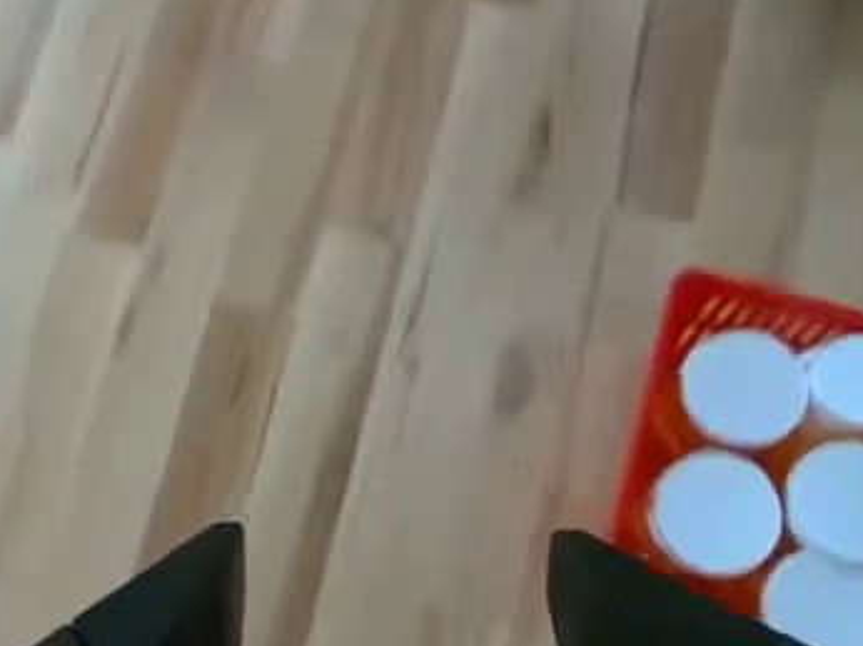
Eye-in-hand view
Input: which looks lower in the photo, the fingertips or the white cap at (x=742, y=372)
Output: The fingertips
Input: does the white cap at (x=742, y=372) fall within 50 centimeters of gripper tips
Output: Yes
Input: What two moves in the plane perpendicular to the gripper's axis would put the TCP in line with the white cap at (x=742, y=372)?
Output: 14.6 centimeters right, 2.9 centimeters down
